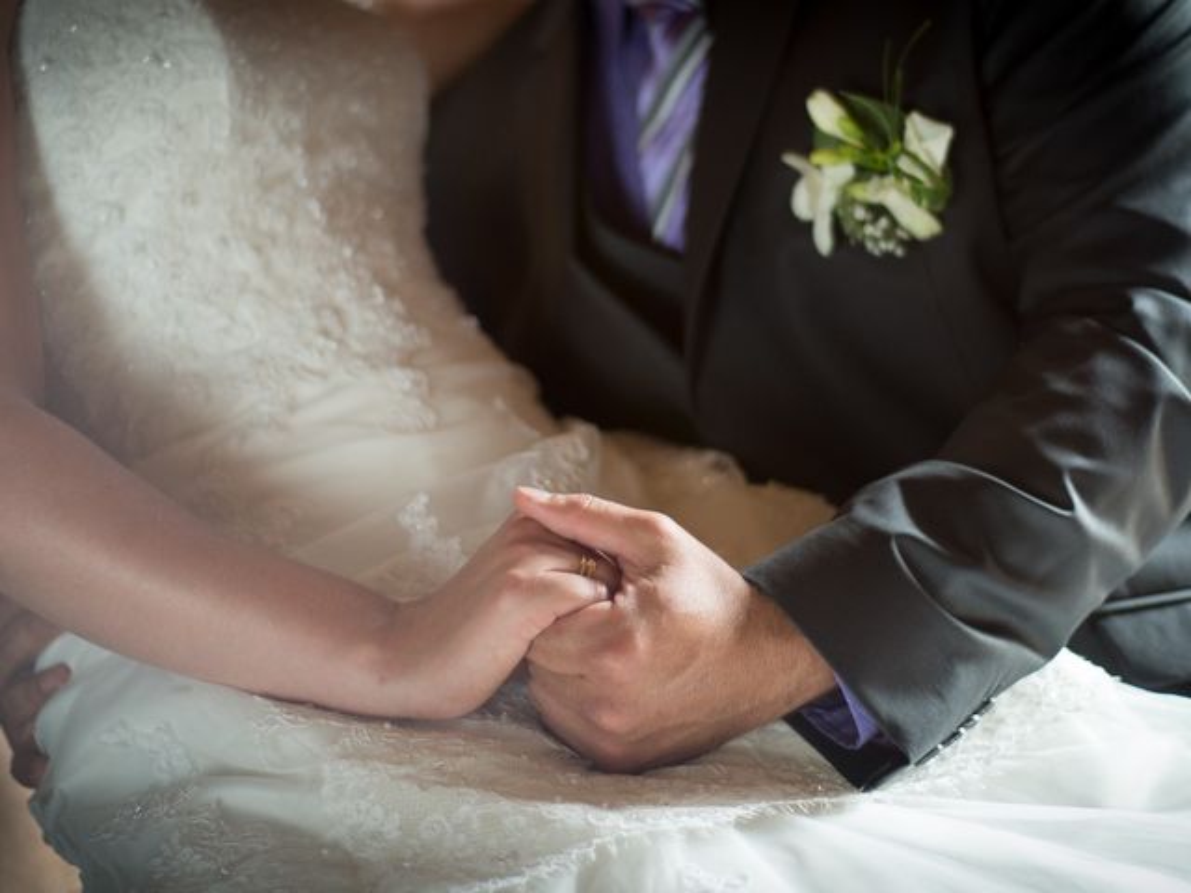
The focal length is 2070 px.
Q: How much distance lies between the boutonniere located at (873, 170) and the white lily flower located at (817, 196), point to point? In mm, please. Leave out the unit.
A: 31
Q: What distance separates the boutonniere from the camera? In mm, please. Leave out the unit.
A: 1038
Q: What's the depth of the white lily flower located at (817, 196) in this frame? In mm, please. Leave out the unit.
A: 1046
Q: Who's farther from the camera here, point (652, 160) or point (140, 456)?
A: point (652, 160)
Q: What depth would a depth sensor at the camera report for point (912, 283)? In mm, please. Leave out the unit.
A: 1046
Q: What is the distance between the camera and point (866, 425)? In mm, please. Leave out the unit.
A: 1099
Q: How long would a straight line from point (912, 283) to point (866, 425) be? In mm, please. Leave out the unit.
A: 90
